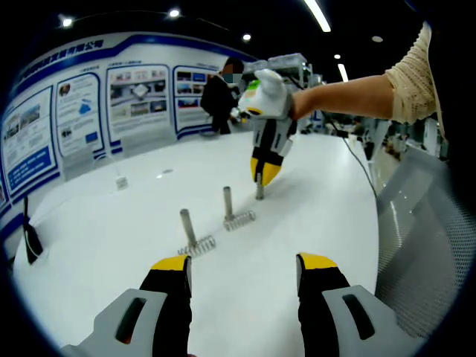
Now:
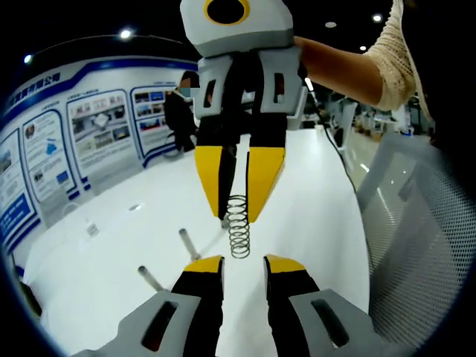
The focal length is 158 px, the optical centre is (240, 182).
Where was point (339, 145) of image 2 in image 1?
[368, 158]
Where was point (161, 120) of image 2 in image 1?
[200, 101]
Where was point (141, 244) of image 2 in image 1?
[174, 200]
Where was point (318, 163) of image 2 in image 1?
[346, 167]
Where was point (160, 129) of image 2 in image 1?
[197, 109]
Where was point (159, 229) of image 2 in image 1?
[194, 191]
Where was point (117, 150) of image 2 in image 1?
[151, 121]
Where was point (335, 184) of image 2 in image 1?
[358, 186]
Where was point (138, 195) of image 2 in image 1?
[172, 162]
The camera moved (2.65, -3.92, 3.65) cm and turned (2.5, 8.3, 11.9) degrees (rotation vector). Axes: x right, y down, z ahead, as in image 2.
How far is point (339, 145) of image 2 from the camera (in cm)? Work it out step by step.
Match in image 1: (368, 158)
Lens distortion: too large to triangulate
Estimated depth ≈ 99.1 cm
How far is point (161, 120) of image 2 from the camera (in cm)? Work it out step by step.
Match in image 1: (200, 101)
Lens distortion: too large to triangulate
Estimated depth ≈ 212.9 cm
